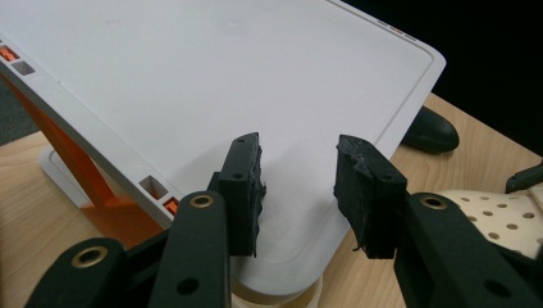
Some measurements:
Q1. Can you tell me which is farther away, pixel (300, 252) or pixel (39, 231)?
a) pixel (300, 252) b) pixel (39, 231)
A1. b)

Q2. Find which of pixel (427, 113) and pixel (273, 190) lies farther from the camera.
a) pixel (427, 113) b) pixel (273, 190)
A2. a)

Q3. Give me the depth of pixel (62, 195).
a) 5.4 inches b) 10.1 inches
A3. b)

Q4. For the log: distance between pixel (178, 140) and pixel (145, 100)?
a) 0.5 inches b) 0.1 inches c) 1.1 inches d) 0.2 inches
A4. c)

